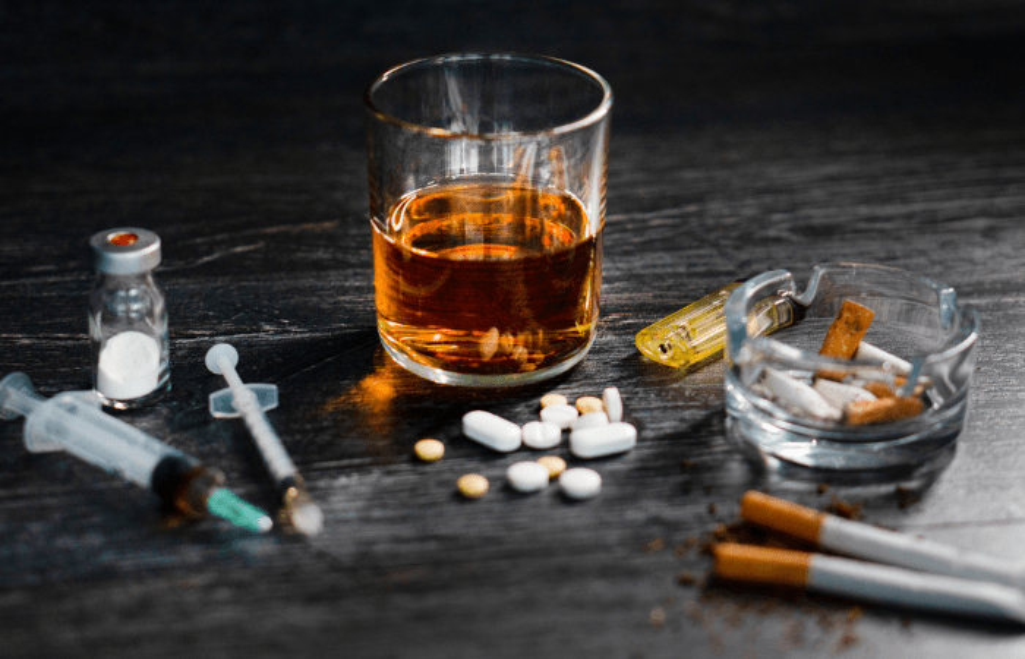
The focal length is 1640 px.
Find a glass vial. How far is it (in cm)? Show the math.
Location: (128, 319)
Edges: (123, 229), (132, 407)
Size in pixels = √((132 - 123)² + (407 - 229)²) = 178 px
True size ≈ 5.5 cm
Depth = focal length · true size / size in pixels = 1640 · 5.5 / 178 = 50.7 cm
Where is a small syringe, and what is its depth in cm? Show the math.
Location: (262, 437)
Edges: (214, 346), (315, 533)
Size in pixels = √((315 - 214)² + (533 - 346)²) = 213 px
True size ≈ 6.4 cm
Depth = focal length · true size / size in pixels = 1640 · 6.4 / 213 = 49.3 cm
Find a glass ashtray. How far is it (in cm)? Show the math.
Location: (798, 358)
Edges: (728, 372), (974, 366)
Size in pixels = √((974 - 728)² + (372 - 366)²) = 246 px
True size ≈ 7.4 cm
Depth = focal length · true size / size in pixels = 1640 · 7.4 / 246 = 49.3 cm
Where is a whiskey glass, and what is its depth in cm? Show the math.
Location: (488, 216)
Edges: (485, 385), (488, 54)
Size in pixels = √((488 - 485)² + (385 - 54)²) = 331 px
True size ≈ 10.4 cm
Depth = focal length · true size / size in pixels = 1640 · 10.4 / 331 = 51.5 cm
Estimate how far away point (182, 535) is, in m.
0.46
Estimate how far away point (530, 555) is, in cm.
45.6
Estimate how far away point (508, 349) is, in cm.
51.4
